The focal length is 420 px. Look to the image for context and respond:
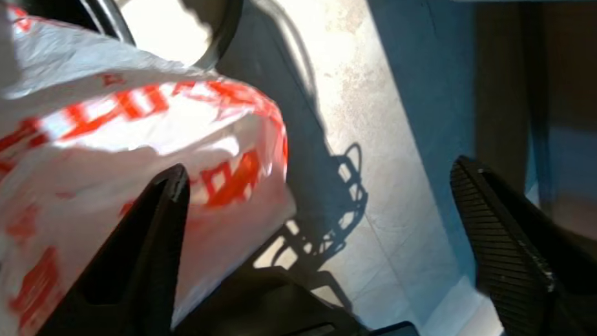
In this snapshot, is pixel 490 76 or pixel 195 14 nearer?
pixel 195 14

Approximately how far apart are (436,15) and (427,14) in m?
0.027

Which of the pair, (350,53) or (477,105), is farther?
(477,105)

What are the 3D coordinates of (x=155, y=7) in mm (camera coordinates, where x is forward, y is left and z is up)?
(509, 173, 192)

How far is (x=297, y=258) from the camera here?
2.521 feet

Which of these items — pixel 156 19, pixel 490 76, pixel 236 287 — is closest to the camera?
pixel 156 19

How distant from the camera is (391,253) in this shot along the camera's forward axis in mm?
950

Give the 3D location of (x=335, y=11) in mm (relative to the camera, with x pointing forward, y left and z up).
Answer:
(680, -55, 245)

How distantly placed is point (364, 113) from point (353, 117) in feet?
0.092

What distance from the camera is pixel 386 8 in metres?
0.745

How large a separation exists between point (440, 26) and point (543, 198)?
66.0cm

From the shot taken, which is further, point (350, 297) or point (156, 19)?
point (350, 297)

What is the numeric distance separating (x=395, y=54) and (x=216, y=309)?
54.5 cm

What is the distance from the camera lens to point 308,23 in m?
0.654

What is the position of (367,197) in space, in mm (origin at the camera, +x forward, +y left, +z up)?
(844, -134, -59)

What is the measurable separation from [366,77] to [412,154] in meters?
0.225

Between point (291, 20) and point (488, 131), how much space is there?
25.30 inches

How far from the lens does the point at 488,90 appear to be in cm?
100.0

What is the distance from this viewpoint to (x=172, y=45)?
1.750 ft

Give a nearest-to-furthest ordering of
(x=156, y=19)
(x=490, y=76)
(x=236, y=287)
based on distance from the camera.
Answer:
(x=156, y=19) < (x=236, y=287) < (x=490, y=76)

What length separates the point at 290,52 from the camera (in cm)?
64.7

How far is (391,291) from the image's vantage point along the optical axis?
0.986 m

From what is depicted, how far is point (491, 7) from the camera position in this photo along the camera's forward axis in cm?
92.1
